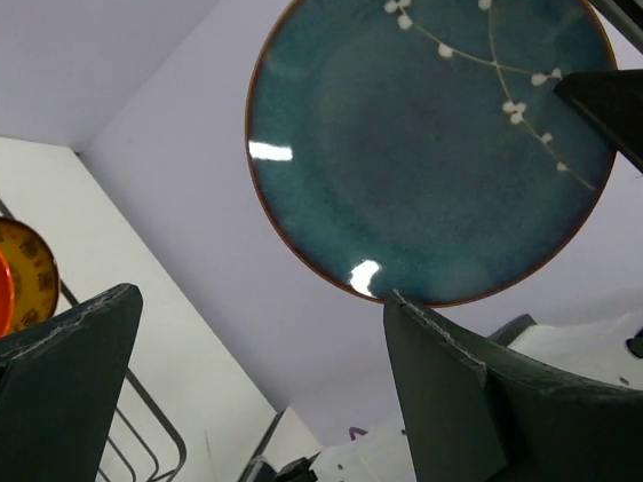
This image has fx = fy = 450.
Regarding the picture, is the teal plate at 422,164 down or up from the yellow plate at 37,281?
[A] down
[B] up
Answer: B
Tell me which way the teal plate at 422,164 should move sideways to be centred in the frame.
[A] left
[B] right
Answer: A
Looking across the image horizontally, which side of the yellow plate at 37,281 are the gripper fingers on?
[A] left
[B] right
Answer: B
